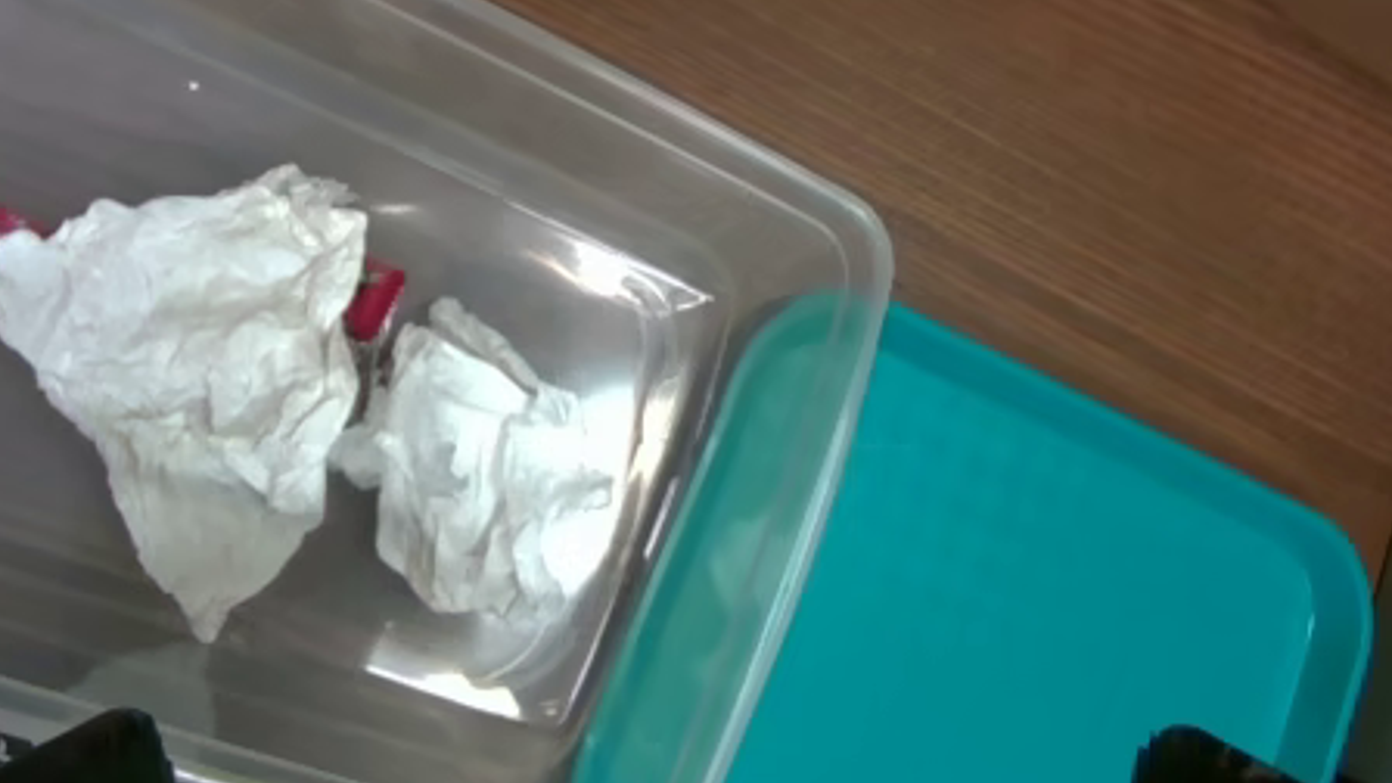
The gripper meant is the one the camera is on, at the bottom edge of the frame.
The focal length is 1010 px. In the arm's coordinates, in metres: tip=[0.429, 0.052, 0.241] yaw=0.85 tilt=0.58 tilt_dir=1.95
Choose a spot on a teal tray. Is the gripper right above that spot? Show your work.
Teal tray: pixel (1076, 595)
Going straight down, the gripper lands at: (440, 559)
Offset right in the image ≈ 0.252 m
Offset up in the image ≈ -0.021 m
Image right, in the arm's axes = (cos(yaw), sin(yaw)) = (cos(0.85), sin(0.85)) = (0.660, 0.751)
Image up, in the arm's axes = (-sin(yaw), cos(yaw)) = (-0.751, 0.660)
Move = offset right × image right + offset up × image up = 0.252 × (0.660, 0.751) + (-0.021) × (-0.751, 0.660) = (0.182, 0.175) m
New position = tip + move = (0.429, 0.052) + (0.182, 0.175) = (0.611, 0.227) m
Distance to move = √(0.182² + 0.175²) = 0.252 m
Lined up (within 0.02 m)? 0.252 ≥ 0.02, so no
